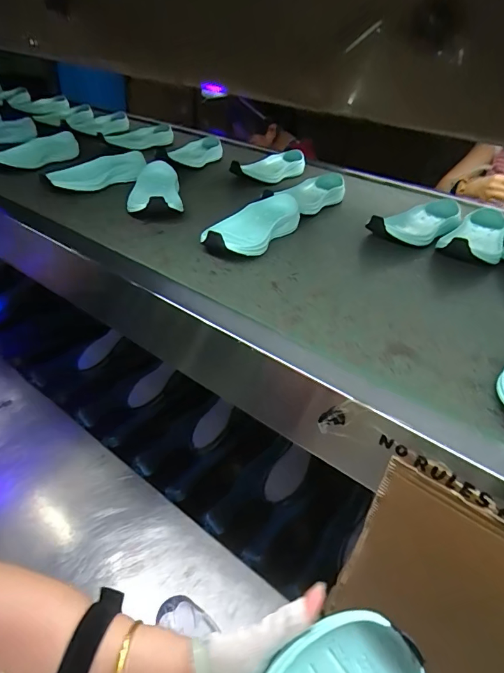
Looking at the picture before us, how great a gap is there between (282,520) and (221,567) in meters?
0.160

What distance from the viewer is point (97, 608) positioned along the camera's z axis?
0.306 metres

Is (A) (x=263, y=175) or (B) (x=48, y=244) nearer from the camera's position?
(B) (x=48, y=244)

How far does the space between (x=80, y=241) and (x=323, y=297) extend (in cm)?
33.8

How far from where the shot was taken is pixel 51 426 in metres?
0.801

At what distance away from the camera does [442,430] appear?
1.089 feet

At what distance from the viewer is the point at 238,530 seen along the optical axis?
2.403 feet

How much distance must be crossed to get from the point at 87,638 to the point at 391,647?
211 mm

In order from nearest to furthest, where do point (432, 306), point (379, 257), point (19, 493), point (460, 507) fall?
point (460, 507) → point (432, 306) → point (379, 257) → point (19, 493)

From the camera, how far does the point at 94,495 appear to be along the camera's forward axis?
2.277 feet

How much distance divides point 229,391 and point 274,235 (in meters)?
0.410

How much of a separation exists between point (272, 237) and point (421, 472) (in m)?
0.406

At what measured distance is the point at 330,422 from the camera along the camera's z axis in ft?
1.220

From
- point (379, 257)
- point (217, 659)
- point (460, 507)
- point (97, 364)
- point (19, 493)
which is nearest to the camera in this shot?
point (217, 659)

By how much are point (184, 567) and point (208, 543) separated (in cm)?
5.1

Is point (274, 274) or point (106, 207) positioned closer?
point (274, 274)

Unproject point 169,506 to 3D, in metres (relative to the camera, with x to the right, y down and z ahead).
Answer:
(-0.140, 0.289, 0.681)

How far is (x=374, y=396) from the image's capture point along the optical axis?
362 millimetres

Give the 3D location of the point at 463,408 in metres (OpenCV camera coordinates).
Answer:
(0.188, 0.064, 0.357)

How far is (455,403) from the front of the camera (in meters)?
0.360

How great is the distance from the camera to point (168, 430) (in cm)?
87.7

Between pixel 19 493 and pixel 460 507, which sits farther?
pixel 19 493

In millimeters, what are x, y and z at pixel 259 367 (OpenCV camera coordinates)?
(18, 68, 882)
